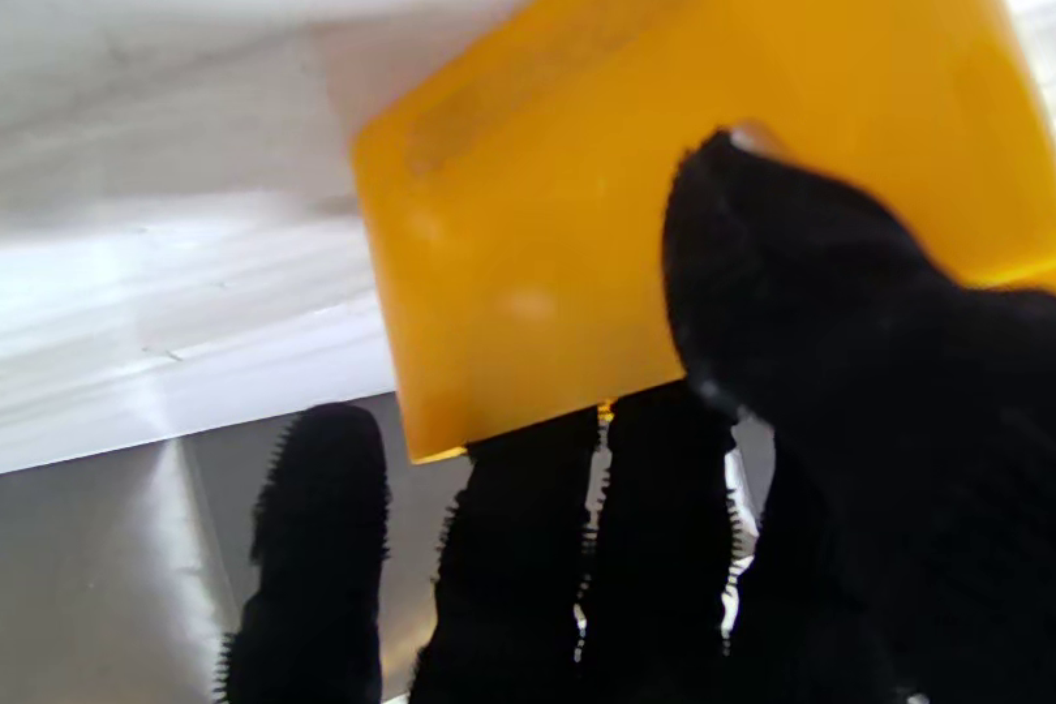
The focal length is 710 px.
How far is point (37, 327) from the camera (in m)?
0.18
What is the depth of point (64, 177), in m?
0.11
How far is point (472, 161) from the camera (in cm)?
11.2
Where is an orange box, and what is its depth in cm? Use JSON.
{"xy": [837, 43], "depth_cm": 8.3}
